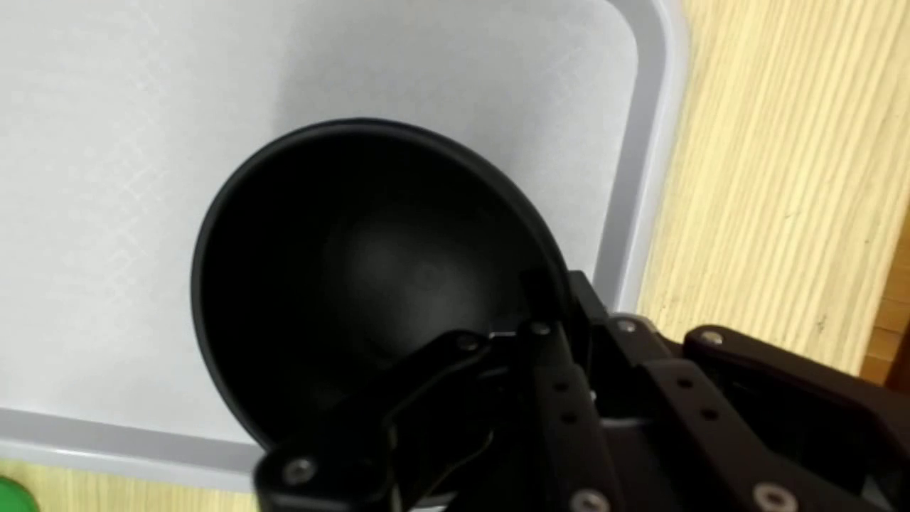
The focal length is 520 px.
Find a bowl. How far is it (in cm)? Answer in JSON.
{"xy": [376, 249], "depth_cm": 20.7}
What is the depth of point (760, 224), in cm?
27.3
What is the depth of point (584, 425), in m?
0.085
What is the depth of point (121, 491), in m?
0.303
